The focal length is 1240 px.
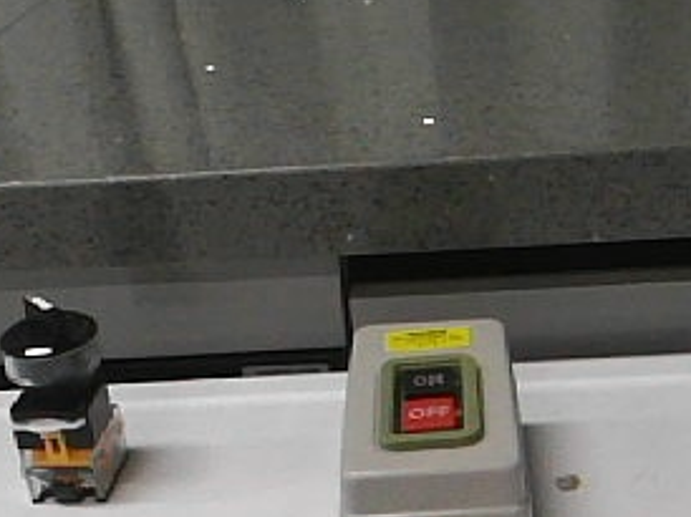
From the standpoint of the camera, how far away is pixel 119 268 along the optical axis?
0.520 m

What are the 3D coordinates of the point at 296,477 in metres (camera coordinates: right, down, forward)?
(-0.019, 0.083, 0.463)

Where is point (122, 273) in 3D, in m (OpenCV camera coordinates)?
(-0.094, 0.006, 0.523)

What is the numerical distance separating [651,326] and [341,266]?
134 mm

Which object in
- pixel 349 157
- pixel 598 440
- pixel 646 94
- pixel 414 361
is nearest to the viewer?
pixel 414 361

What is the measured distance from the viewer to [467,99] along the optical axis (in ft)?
1.838

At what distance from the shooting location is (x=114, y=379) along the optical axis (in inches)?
21.58

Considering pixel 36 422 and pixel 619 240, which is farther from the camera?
pixel 619 240

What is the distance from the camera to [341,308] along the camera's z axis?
20.91 inches

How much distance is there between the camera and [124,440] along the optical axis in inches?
19.54

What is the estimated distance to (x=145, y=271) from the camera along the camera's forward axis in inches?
20.56

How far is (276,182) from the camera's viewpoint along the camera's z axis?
0.494 metres

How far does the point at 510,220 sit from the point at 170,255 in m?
0.139

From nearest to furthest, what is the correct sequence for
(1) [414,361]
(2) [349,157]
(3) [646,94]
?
(1) [414,361] → (2) [349,157] → (3) [646,94]

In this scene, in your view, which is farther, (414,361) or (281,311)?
(281,311)

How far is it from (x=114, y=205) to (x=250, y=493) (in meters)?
0.130

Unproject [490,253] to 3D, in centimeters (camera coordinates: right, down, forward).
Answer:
(6.0, -0.2, 51.6)

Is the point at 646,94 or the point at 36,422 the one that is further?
the point at 646,94

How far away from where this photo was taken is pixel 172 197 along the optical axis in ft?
1.636

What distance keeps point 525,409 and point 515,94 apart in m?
0.149

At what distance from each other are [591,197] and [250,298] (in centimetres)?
14.9

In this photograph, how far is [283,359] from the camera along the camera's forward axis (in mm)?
545

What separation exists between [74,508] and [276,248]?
130 mm
